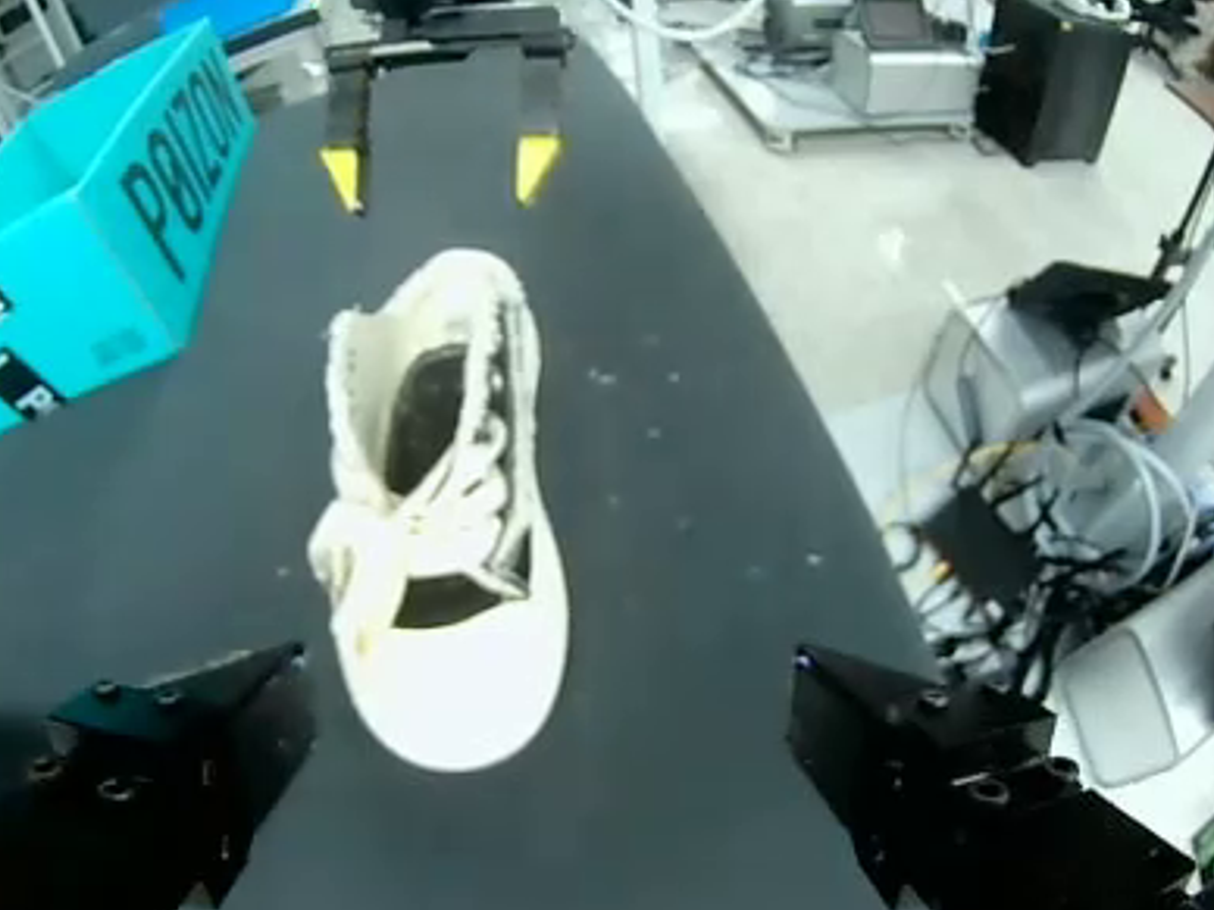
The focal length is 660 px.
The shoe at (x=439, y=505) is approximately 0.090 m in width.
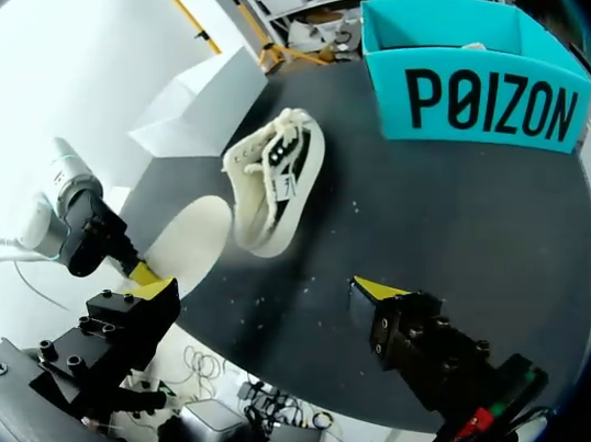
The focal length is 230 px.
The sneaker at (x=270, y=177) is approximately 0.137 m in width.
